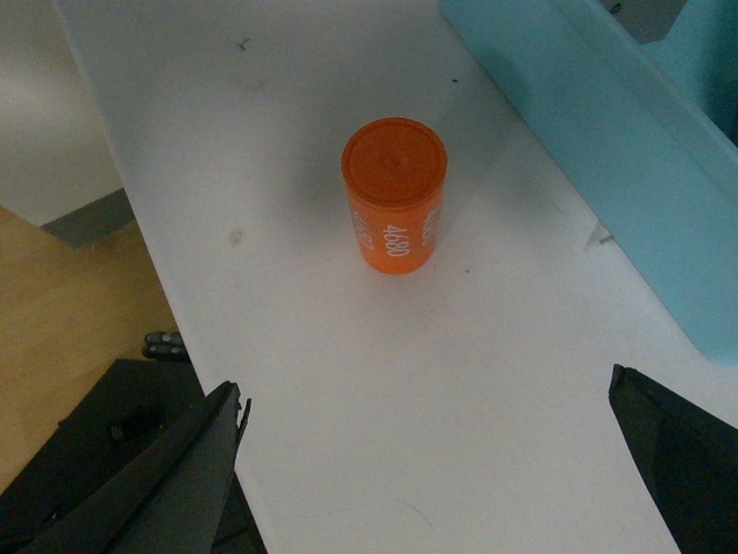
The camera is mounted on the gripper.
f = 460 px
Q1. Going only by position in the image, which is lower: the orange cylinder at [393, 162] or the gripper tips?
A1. The gripper tips.

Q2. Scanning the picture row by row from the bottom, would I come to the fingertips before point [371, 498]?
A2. No.

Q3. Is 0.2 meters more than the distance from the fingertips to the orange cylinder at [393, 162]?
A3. Yes.

